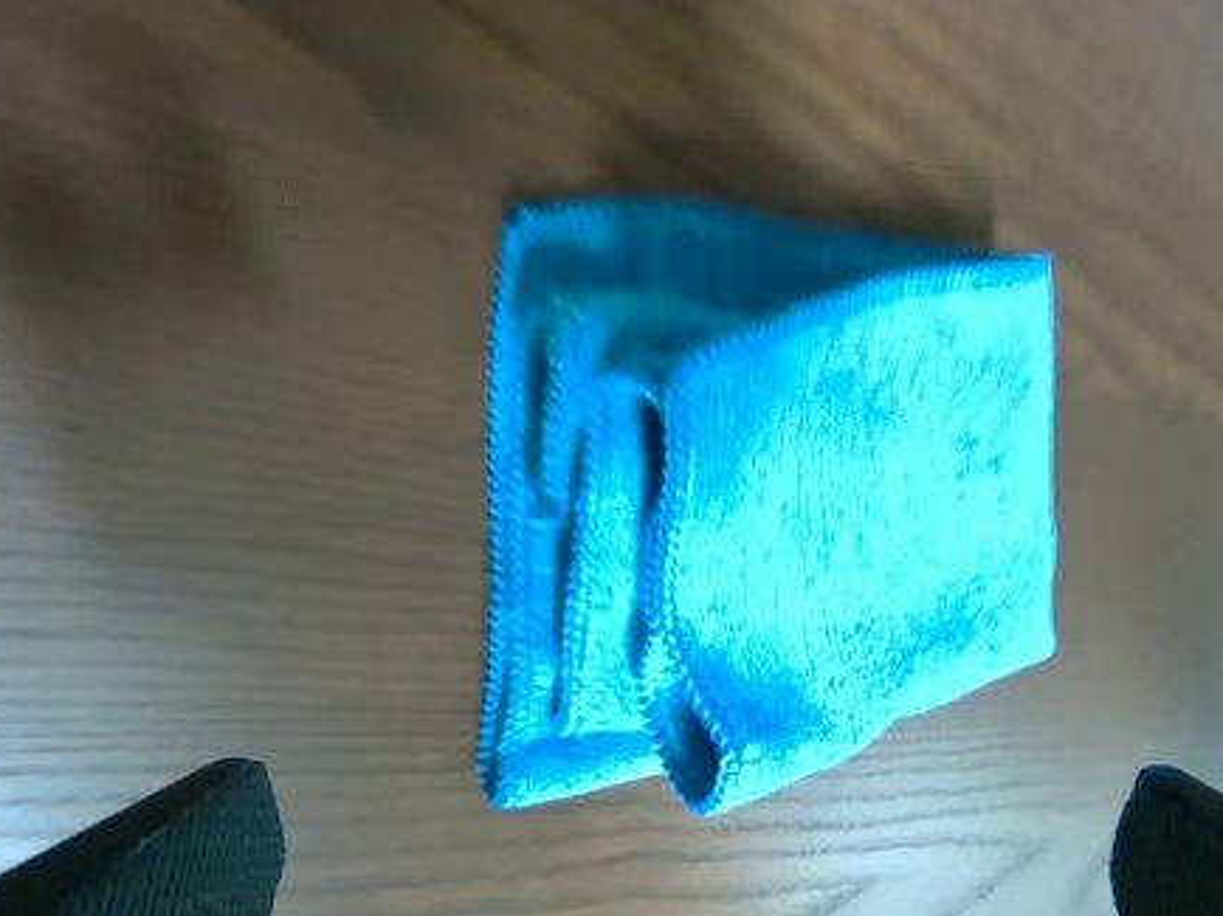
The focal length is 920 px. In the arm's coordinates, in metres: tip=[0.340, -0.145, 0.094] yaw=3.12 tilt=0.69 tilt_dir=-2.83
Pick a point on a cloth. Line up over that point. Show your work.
Cloth: at (773, 536)
Going straight down, the gripper lands at: (346, 550)
Gap right in the image ≈ 0.068 m
Gap up in the image ≈ 0.001 m
Image right, in the arm's axes = (cos(yaw), sin(yaw)) = (cos(3.12), sin(3.12)) = (-1.000, 0.022)
Image up, in the arm's axes = (-sin(yaw), cos(yaw)) = (-0.022, -1.000)
Move = gap right * image right + gap up * image up = 0.068 * (-1.000, 0.022) + 0.001 * (-0.022, -1.000) = (-0.068, 0.000) m
New position = tip + move = (0.340, -0.145) + (-0.068, 0.000) = (0.272, -0.145) m
Distance to move = sqrt((-0.068)^2 + 0.000^2) = 0.068 m
Lined up before moving (within 0.02 m)? 0.068 >= 0.02, so no
